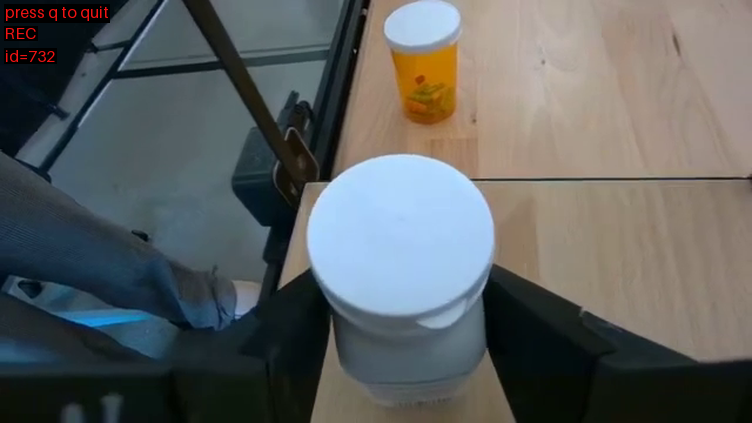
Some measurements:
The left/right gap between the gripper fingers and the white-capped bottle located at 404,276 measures 5 mm left.
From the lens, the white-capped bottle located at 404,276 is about 74 mm away.
